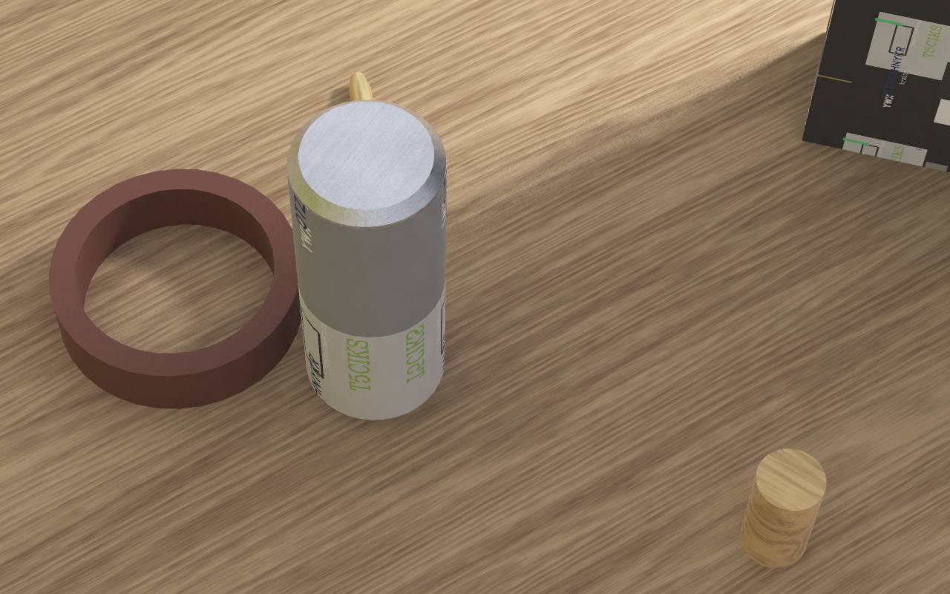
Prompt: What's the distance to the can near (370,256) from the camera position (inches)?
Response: From where the picture was taken, the can near (370,256) is about 26.9 in away.

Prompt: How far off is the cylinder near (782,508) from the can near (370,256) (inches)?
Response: The distance from the can near (370,256) to the cylinder near (782,508) is 6.6 in.

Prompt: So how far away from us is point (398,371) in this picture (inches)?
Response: The distance from the camera to point (398,371) comes out to 29.5 in.

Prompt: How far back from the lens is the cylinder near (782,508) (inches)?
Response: The picture puts the cylinder near (782,508) at a depth of 28.0 in.

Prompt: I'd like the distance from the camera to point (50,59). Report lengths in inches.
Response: Point (50,59) lies at roughly 34.4 in from the camera.

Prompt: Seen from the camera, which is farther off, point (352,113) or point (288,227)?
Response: Measured from the camera, the farther of point (352,113) and point (288,227) is point (288,227).

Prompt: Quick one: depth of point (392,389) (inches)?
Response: The z-distance from the camera to point (392,389) is 29.8 in.

